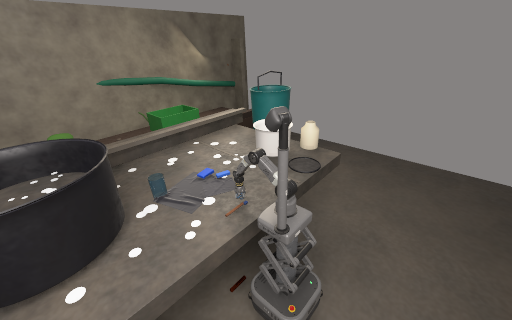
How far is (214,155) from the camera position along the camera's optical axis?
2520mm

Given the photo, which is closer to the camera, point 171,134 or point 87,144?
point 87,144

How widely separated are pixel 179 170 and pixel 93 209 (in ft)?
3.34

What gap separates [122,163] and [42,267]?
4.822 ft

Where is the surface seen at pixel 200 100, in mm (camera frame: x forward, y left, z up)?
(4356, 1065, 1142)

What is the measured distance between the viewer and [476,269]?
80.86 inches

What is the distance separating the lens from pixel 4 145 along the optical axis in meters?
2.62

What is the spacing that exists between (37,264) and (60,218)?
23.3 centimetres

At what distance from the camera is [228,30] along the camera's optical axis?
437.2cm

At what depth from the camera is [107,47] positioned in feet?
10.04

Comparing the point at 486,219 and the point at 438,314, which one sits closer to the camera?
the point at 438,314

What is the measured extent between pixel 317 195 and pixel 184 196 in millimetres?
1929

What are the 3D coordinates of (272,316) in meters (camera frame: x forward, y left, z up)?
(1.595, -0.116, -1.100)

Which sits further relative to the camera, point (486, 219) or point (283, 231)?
point (486, 219)

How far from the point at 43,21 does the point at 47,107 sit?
0.96m

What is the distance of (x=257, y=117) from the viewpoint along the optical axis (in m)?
3.02

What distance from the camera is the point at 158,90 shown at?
372.0cm

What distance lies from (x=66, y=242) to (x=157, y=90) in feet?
10.04

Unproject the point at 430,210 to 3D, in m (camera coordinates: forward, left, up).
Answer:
(2.774, -2.133, -0.617)

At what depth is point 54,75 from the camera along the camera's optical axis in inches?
108.53

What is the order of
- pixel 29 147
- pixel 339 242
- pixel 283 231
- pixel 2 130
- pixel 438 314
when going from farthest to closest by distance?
pixel 2 130, pixel 339 242, pixel 438 314, pixel 29 147, pixel 283 231

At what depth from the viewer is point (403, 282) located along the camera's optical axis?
6.464 ft

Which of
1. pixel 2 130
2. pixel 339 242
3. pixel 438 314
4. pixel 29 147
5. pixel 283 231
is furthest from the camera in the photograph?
pixel 2 130
